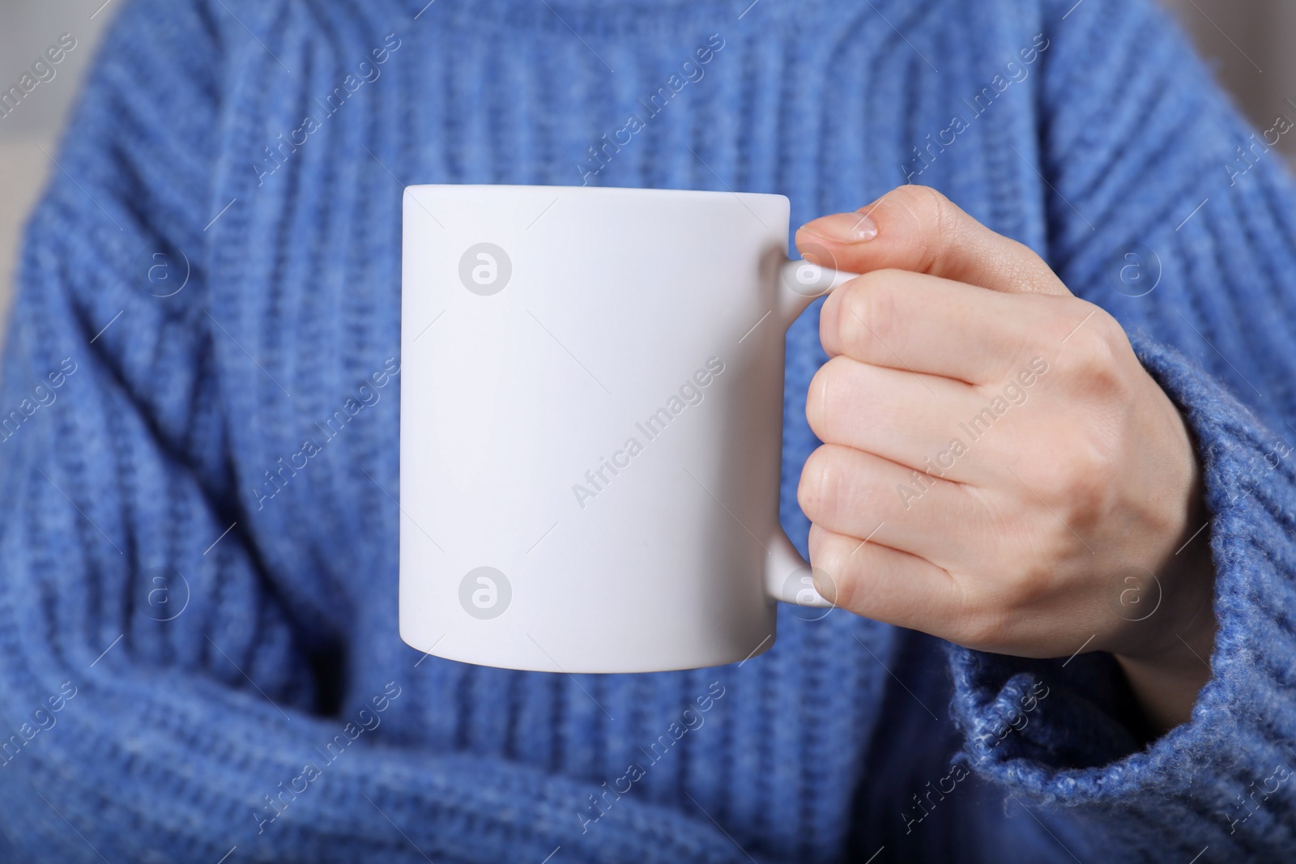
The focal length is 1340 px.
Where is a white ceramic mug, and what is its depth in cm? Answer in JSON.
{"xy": [595, 427], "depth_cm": 26.2}
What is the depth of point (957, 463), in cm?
26.8
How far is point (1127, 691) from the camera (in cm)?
34.7
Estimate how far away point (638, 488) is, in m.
0.268
